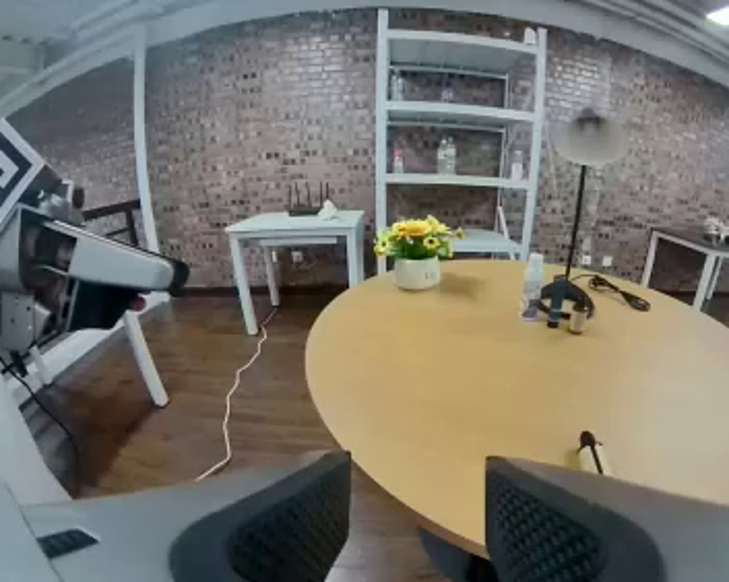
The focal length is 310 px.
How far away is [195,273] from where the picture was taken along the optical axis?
2.951 m

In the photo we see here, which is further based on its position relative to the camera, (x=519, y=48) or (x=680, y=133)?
(x=680, y=133)

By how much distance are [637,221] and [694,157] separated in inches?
38.18

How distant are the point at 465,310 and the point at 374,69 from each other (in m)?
2.333

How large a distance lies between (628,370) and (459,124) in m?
2.308

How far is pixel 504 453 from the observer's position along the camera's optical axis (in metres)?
0.298

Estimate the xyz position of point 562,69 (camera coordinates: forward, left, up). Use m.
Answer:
(1.908, -1.524, 1.856)

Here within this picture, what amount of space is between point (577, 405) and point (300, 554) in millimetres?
414

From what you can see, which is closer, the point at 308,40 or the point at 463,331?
the point at 463,331

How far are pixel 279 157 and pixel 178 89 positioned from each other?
1.196m

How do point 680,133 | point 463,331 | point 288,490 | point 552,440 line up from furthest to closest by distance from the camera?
point 680,133 → point 463,331 → point 552,440 → point 288,490

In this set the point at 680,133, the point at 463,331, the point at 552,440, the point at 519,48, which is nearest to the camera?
the point at 552,440

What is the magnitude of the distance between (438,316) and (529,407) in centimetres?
30.4

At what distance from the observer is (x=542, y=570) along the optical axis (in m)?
0.061

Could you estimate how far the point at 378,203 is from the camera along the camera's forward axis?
1864 millimetres

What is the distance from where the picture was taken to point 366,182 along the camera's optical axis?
2468 mm

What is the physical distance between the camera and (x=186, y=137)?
251.7 centimetres

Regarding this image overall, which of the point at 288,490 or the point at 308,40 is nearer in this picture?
the point at 288,490

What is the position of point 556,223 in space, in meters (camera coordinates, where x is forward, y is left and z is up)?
(2.342, -1.637, 0.605)

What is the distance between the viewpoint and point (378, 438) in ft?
1.135

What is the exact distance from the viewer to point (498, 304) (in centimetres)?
68.3

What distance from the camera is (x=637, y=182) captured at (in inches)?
81.80

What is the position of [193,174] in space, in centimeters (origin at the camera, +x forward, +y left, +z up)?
(262.6, 155.2, 103.1)
